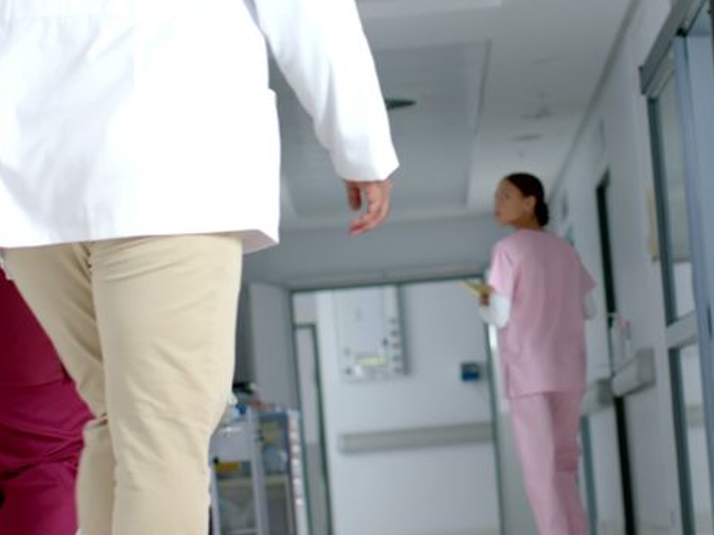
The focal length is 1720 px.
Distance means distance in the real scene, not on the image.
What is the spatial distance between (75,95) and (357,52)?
14.7 inches

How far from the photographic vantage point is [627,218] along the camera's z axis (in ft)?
30.0

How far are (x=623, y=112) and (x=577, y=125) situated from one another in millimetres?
2052

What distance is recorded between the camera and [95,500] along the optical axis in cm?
220

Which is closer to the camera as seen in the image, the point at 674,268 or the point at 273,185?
the point at 273,185

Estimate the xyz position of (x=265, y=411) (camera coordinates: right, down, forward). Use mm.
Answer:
(-523, 824, 9932)

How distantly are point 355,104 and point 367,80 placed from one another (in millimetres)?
43

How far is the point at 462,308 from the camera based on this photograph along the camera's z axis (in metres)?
16.4

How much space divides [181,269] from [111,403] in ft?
0.59

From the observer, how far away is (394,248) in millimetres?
14160

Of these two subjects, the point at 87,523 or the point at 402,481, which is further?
the point at 402,481

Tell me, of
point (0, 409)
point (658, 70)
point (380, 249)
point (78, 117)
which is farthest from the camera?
point (380, 249)

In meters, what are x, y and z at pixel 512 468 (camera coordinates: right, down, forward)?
(1.28, 1.66, 14.13)

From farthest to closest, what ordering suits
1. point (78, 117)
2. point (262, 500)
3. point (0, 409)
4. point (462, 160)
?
point (462, 160) > point (262, 500) > point (0, 409) > point (78, 117)

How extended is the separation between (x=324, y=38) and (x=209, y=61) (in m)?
0.17

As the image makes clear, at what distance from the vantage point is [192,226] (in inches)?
81.8

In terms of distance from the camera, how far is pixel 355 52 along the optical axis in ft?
7.38

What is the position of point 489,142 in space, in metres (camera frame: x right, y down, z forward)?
(0.86, -0.81, 11.13)

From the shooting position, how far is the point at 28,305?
2.32 meters

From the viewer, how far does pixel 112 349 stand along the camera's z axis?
2.06 metres

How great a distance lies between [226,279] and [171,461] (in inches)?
9.4

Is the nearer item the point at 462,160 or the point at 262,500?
the point at 262,500

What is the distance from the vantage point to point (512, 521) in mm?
13996
